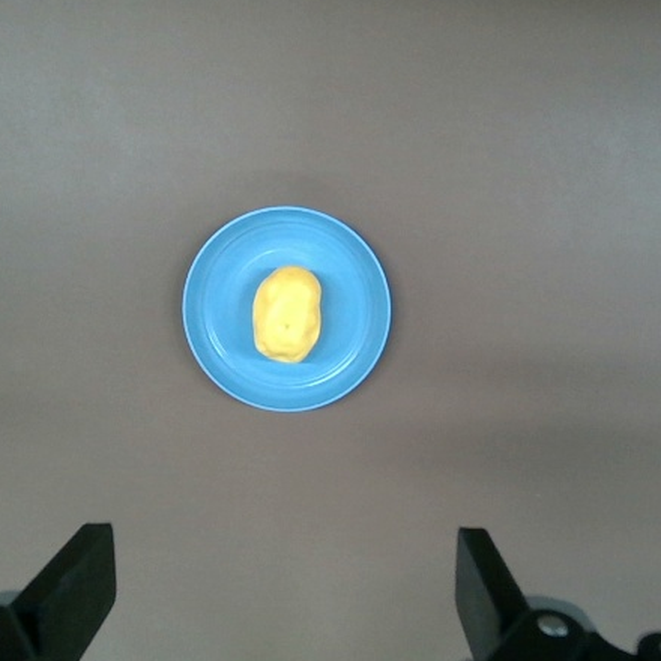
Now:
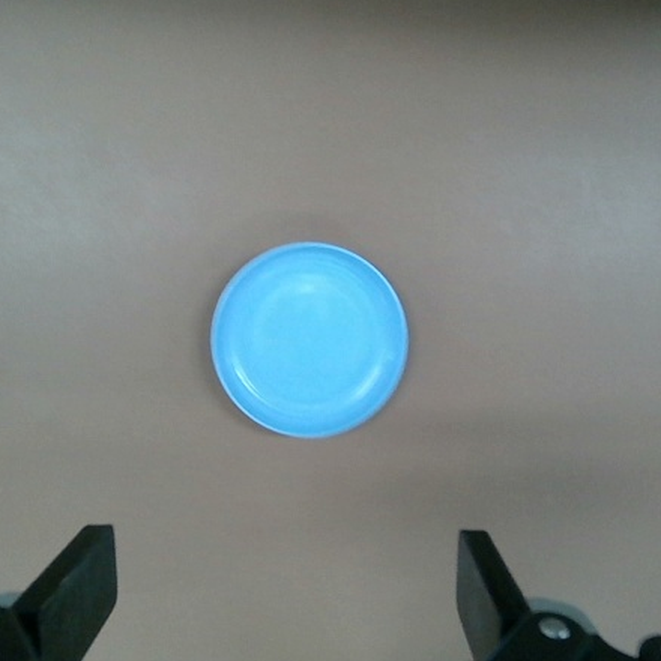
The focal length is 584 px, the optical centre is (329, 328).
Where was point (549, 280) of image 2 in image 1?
[559, 259]
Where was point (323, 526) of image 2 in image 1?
[294, 500]
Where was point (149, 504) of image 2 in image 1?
[120, 463]
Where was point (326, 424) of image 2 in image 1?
[300, 399]
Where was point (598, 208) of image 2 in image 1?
[626, 180]
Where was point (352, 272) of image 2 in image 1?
[337, 239]
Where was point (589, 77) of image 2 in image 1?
[632, 24]
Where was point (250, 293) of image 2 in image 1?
[226, 256]
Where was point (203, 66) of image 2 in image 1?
[185, 1]
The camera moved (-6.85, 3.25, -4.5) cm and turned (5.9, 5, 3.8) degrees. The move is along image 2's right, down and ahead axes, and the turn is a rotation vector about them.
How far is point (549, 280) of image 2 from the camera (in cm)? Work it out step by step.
In image 1: (559, 259)
Lens distortion: small
Corrected for the turn = (559, 259) rotated by (-5.9, -5, -3.8) degrees = (498, 308)
Disparity in x = 498 - 549 = -51 px
Pixels from centre = 498 - 329 = 169 px
Depth = (focal length * move right - pixels from centre * move ahead) / disparity = (584 * (-6.85) - 169 * (-4.5)) / (-51) = (-4000.4 - (-760.5)) / (-51) = -3239.9 / (-51) = 63.5 cm
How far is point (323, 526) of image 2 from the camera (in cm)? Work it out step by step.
In image 1: (294, 500)
Lens distortion: small
Corrected for the turn = (294, 500) rotated by (-5.9, -5, -3.8) degrees = (254, 573)
Disparity in x = 254 - 323 = -69 px
Pixels from centre = 254 - 329 = -75 px
Depth = (focal length * move right - pixels from centre * move ahead) / disparity = (584 * (-6.85) - (-75) * (-4.5)) / (-69) = (-4000.4 - 337.5) / (-69) = -4337.9 / (-69) = 62.9 cm
